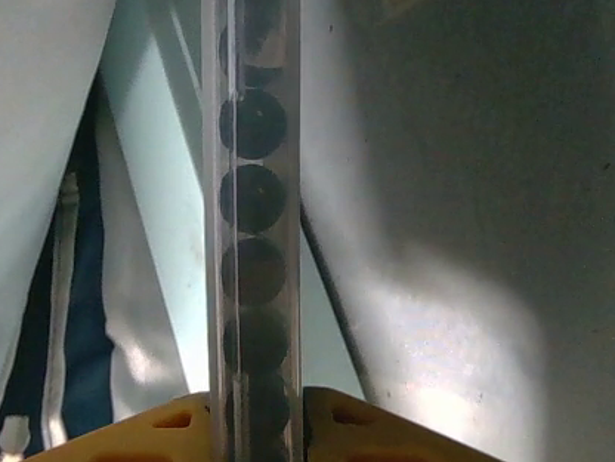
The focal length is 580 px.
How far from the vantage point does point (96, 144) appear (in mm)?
129

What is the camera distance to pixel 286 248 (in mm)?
74

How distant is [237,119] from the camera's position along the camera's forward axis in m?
0.071

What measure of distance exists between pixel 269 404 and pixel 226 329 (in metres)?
0.011

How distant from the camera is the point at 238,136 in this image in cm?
7.1

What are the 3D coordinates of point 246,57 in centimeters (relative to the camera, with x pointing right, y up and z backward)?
(-0.8, 2.2, -7.1)

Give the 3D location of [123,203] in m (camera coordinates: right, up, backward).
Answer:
(-0.041, 0.006, -0.125)

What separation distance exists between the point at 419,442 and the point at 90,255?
9.1cm

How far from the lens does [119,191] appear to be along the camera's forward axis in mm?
125

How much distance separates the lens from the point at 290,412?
2.88 inches

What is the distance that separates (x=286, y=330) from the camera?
0.242 ft

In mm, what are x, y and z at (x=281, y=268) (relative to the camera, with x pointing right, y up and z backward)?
(-3, -5, -73)

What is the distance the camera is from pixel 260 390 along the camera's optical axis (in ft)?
0.237

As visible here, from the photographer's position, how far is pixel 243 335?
7.2 cm
